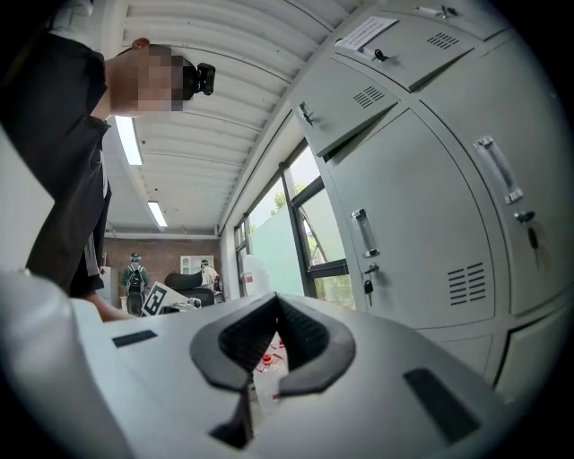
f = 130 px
Checking: how far is the doors at column 404, row 234 from my camera right now?
Answer: approximately 0.20 m
Checking: how far is point column 199, row 116 from my camera right now?
Answer: approximately 1.20 m
Checking: how far is point column 219, row 214 from my camera right now?
Answer: approximately 3.63 m
Checking: how far is point column 176, row 261 from my camera right now?
Answer: approximately 3.50 m
Checking: how far is point column 165, row 254 from my camera right now?
Answer: approximately 3.38 m
Checking: how far is point column 230, row 123 from my camera right now?
Answer: approximately 1.42 m
At what distance from the camera does point column 302, row 244 appear?
Answer: approximately 1.51 m
